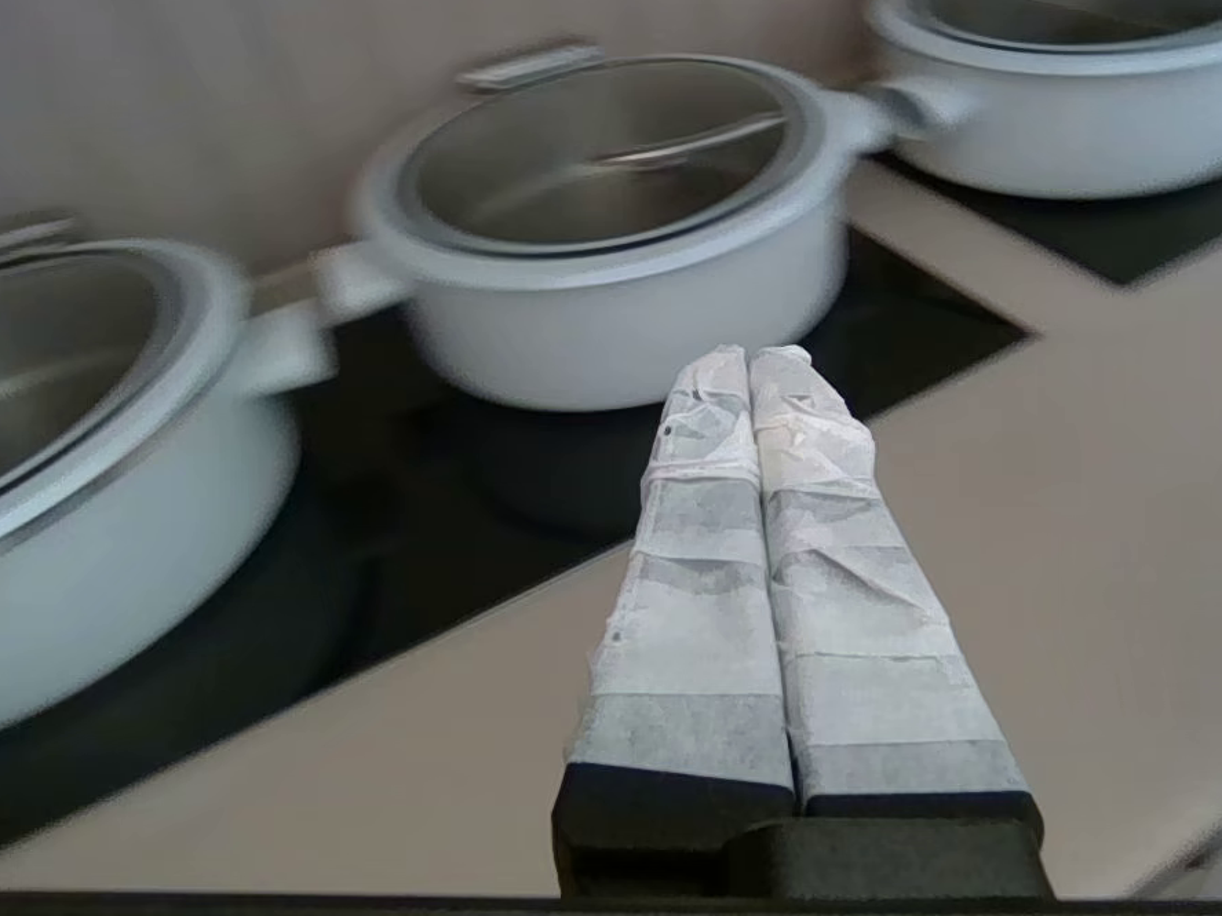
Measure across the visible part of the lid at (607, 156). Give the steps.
Real size: about 28.9 cm
Edge pixels: (398, 212), (799, 105)
Size in the image = sqrt((799 - 398)^2 + (212 - 105)^2) = 415 px
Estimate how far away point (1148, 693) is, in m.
0.40
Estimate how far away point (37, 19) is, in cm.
62.6
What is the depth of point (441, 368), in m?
0.65
